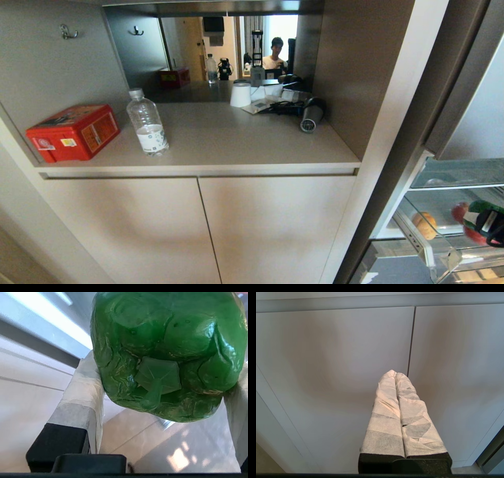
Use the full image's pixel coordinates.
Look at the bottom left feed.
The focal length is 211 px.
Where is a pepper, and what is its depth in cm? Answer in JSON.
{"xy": [169, 342], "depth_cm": 8.1}
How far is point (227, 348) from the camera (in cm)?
7.9
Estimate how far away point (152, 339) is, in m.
0.082
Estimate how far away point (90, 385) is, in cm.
9.0
